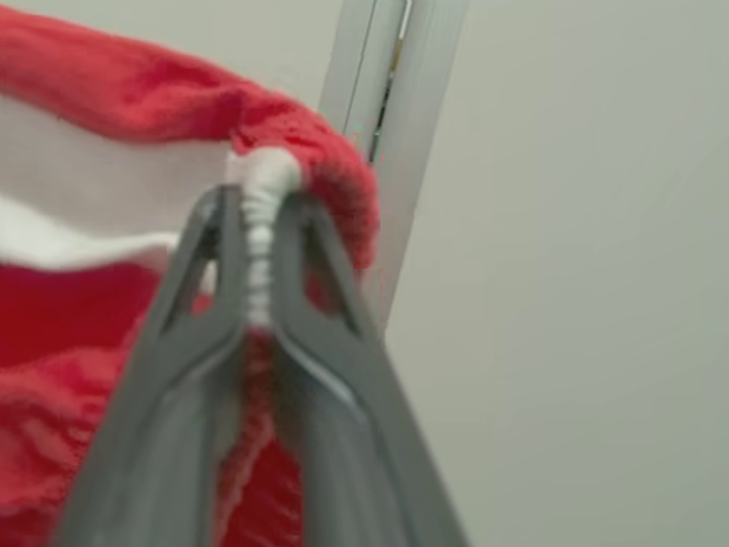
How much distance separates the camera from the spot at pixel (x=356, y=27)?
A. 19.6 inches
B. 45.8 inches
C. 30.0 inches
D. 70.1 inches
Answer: A. 19.6 inches
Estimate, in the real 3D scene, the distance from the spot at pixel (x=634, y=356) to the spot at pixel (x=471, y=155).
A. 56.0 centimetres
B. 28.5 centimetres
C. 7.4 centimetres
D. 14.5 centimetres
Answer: D. 14.5 centimetres
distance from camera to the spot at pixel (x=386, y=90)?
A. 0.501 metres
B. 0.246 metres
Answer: A. 0.501 metres
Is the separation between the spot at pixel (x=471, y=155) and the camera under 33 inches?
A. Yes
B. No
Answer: A. Yes
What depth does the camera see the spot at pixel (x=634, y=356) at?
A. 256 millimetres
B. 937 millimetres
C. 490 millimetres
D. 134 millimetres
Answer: C. 490 millimetres
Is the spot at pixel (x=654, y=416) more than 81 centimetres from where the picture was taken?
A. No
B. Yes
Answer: A. No
